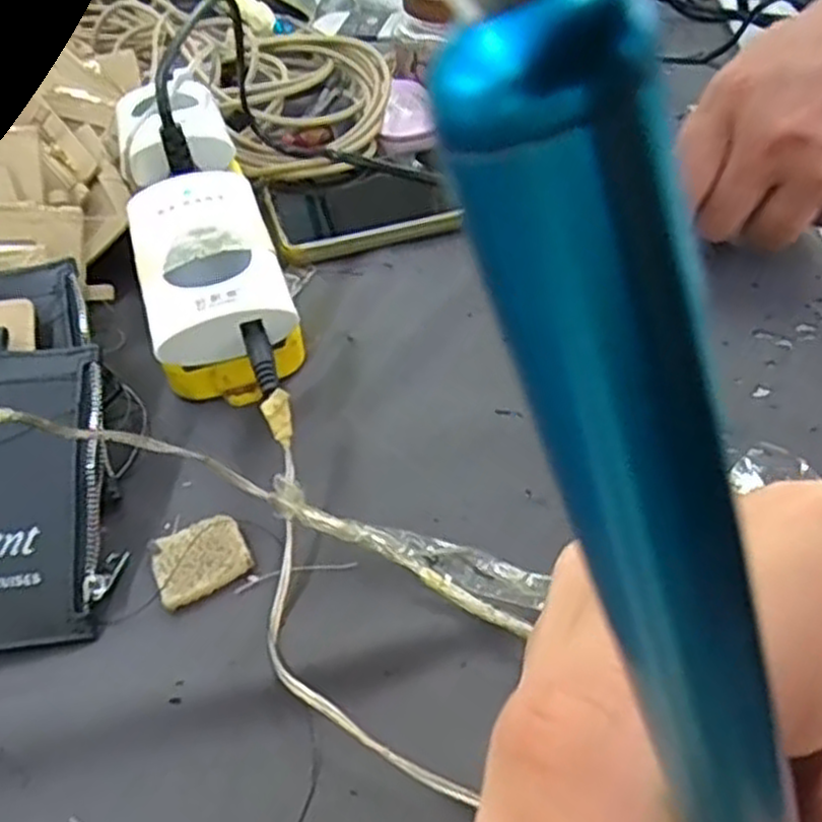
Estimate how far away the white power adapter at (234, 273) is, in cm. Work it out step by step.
Opposite edges: (188, 173), (229, 360)
Physical size ≈ 7.7 cm
Size in pixels = √((229 - 188)² + (360 - 173)²) = 191 px
Focal length ≈ 810 px
Depth = focal length × physical size / size in pixels = 810 × 7.7 / 191 = 32.7 cm
